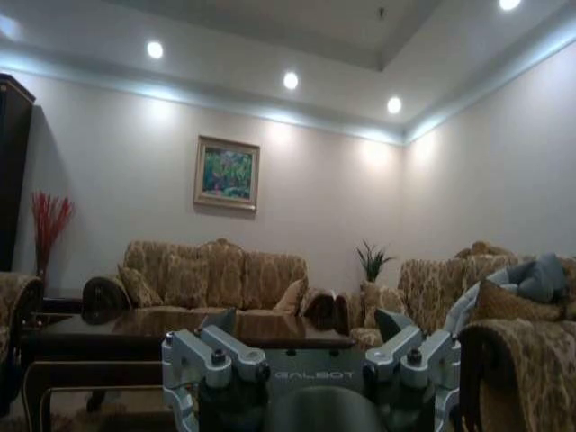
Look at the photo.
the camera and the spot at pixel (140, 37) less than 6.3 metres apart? yep
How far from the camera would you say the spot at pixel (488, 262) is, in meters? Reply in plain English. 2.01 metres or so.
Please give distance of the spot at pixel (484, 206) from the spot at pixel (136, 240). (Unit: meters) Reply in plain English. I get 3.60 metres.
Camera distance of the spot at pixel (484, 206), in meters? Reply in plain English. Somewhere near 2.87 metres.
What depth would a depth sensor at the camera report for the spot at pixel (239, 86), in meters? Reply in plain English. 3.65 metres or so.
